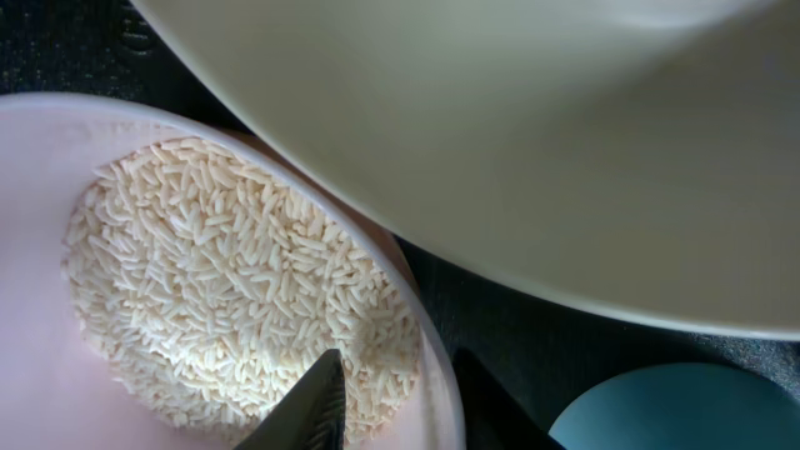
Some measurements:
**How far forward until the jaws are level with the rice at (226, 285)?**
1.1 cm more.

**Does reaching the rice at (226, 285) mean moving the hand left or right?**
Hmm, left.

